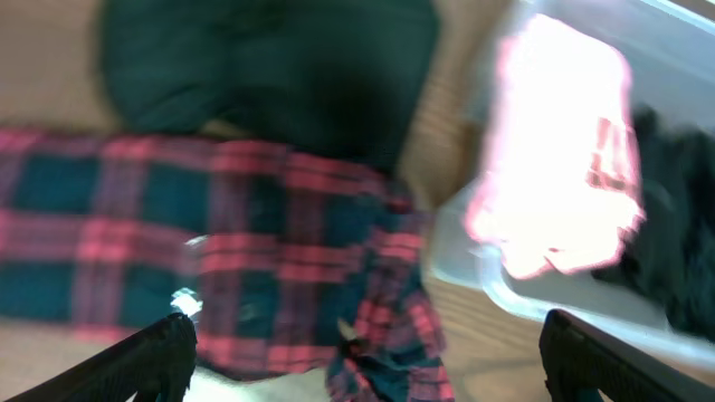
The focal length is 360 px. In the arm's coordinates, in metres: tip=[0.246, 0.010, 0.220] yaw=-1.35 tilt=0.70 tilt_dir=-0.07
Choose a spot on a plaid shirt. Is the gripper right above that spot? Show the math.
Plaid shirt: at (308, 264)
Going straight down, the gripper lands at: (298, 296)
Offset right in the picture ~ 0.006 m
Offset up in the picture ~ 0.024 m
Picture right, in the arm's axes = (cos(yaw), sin(yaw)) = (cos(-1.35), sin(-1.35)) = (0.219, -0.976)
Picture up, in the arm's axes = (-sin(yaw), cos(yaw)) = (0.976, 0.219)
Move = offset right * picture right + offset up * picture up = 0.006 * (0.219, -0.976) + 0.024 * (0.976, 0.219) = (0.025, -0.001) m
New position = tip + move = (0.246, 0.010) + (0.025, -0.001) = (0.271, 0.009) m
Length of the move = sqrt(0.025**2 + (-0.001)**2) = 0.025 m
Lined up (within 0.02 m)? 0.025 >= 0.02, so no
